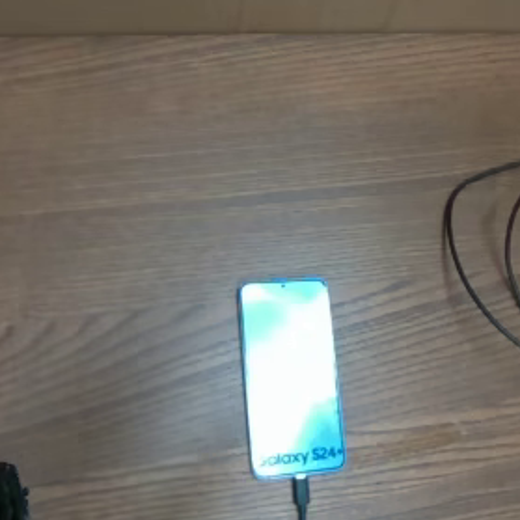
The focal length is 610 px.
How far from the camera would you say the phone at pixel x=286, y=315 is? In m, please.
0.507
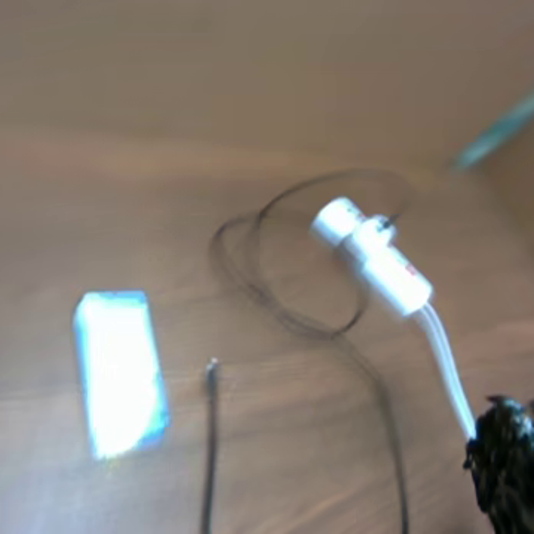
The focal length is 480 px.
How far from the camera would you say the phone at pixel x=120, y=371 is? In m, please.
0.508
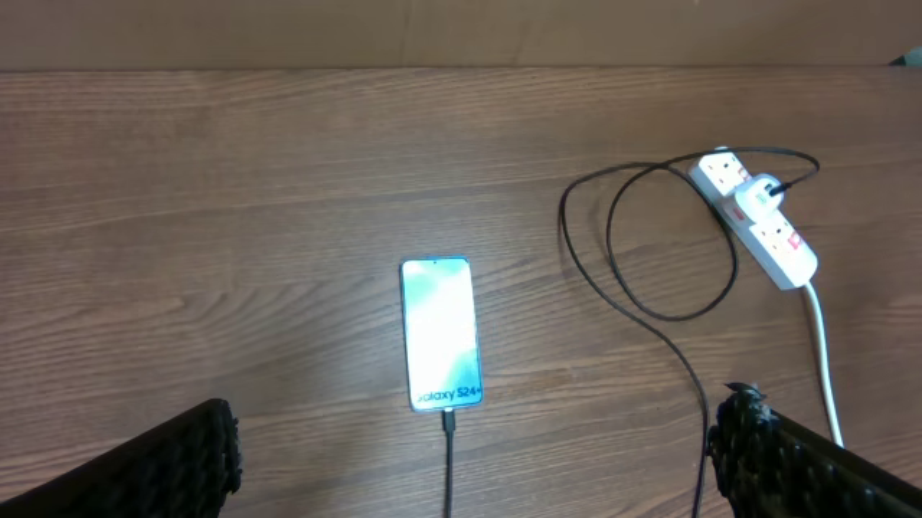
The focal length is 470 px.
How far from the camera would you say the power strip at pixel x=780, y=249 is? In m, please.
0.598
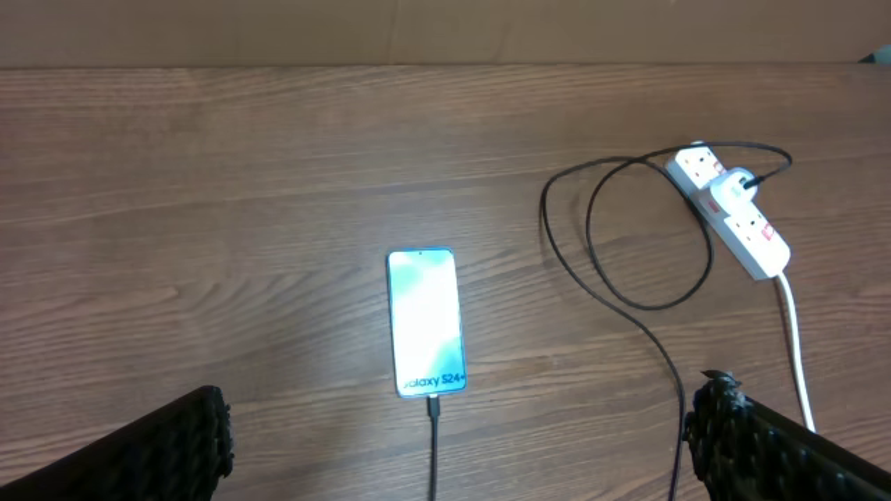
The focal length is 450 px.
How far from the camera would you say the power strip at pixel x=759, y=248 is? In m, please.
0.597
